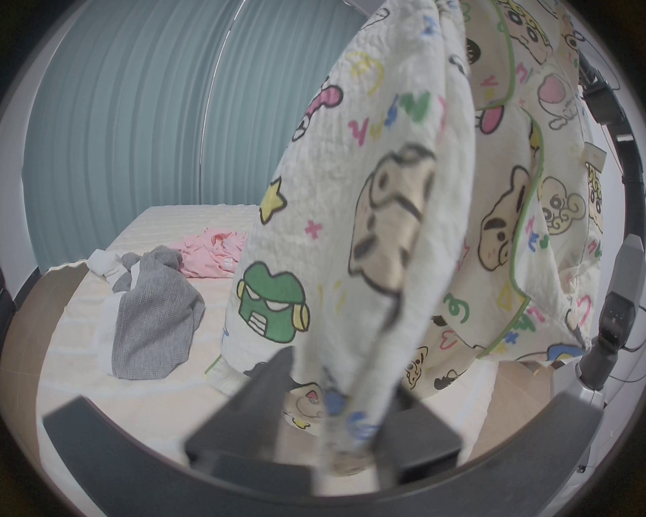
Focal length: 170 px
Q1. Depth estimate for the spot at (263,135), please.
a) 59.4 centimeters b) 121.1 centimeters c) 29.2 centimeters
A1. b

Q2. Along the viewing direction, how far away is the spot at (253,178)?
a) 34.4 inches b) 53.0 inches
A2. b

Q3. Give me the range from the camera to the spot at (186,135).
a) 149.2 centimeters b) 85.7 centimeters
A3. b

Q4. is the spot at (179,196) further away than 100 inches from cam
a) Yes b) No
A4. b

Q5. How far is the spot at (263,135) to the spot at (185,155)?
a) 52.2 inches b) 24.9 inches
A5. b

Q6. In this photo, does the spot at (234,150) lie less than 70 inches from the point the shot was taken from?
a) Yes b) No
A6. a

